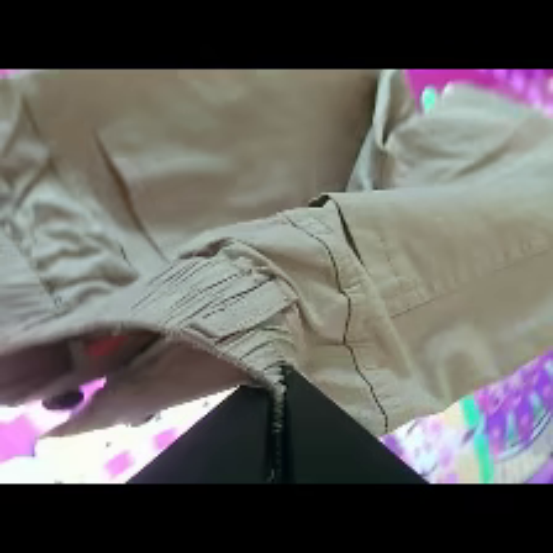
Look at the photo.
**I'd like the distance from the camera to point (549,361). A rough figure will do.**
62 centimetres

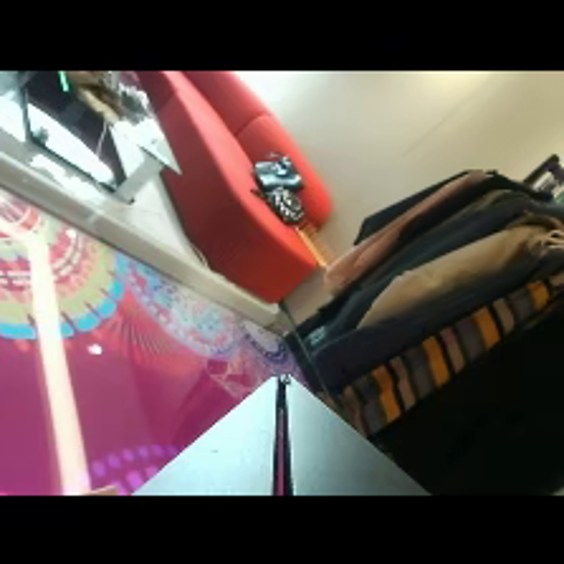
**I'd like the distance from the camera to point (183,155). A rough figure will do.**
329 centimetres

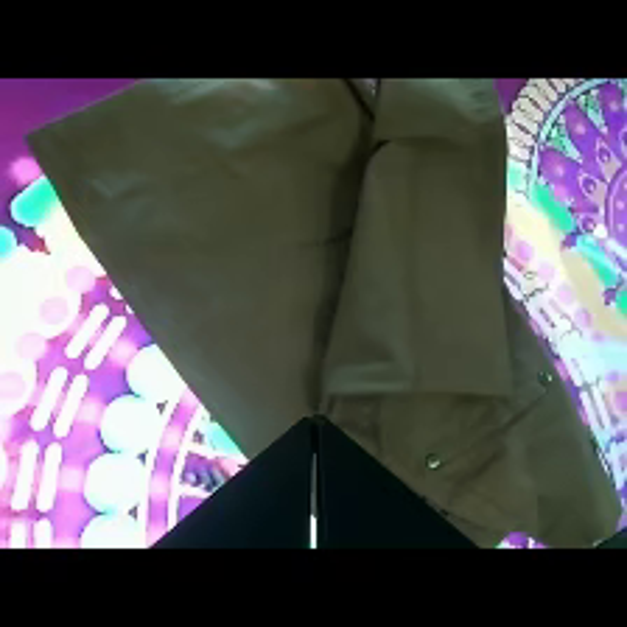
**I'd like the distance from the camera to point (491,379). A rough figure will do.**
45 centimetres

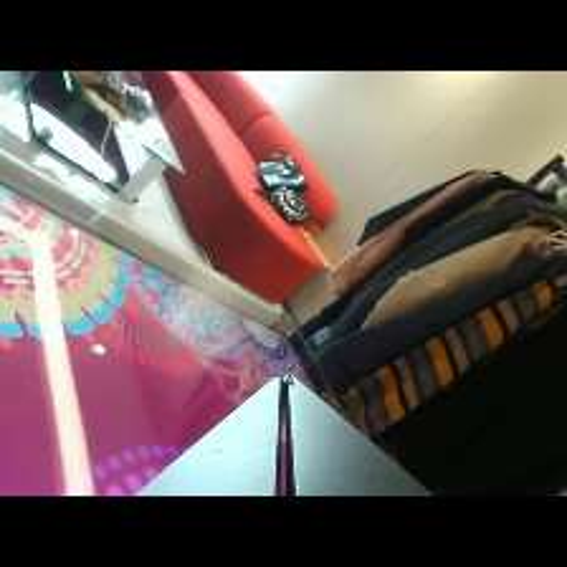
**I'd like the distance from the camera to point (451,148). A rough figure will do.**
325 centimetres

